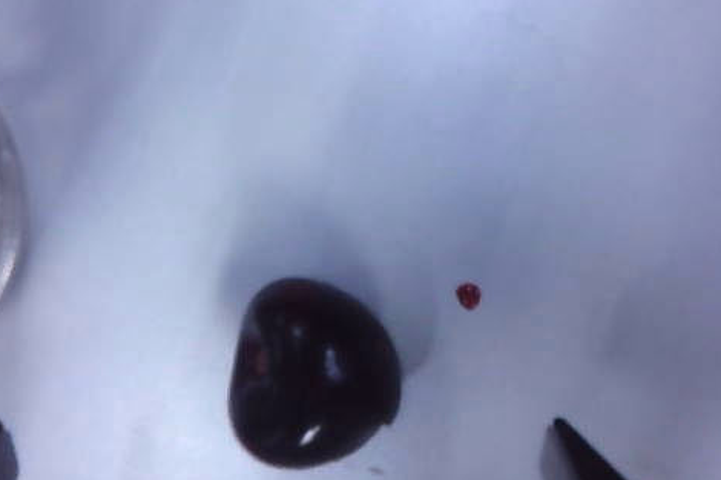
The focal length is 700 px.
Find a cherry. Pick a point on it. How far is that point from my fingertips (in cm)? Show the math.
Where the fingertips would meet: pixel (278, 424), depth ~ 9.6 cm
Cherry: pixel (315, 385), depth ~ 11.1 cm
Forward = object depth - fingertip depth = 11.1 - 9.6 = 1.5 cm
Right of the fingertips ~ 0.4 cm
Down from the fingertips ~ 0.0 cm
Straight-line distance = sqrt(forward**2 + right**2 + down**2) = sqrt(1.5**2 + 0.4**2 + 0.0**2) = 1.6 cm
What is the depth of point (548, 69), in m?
0.12
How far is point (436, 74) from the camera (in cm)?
12.7
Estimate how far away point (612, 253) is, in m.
0.12
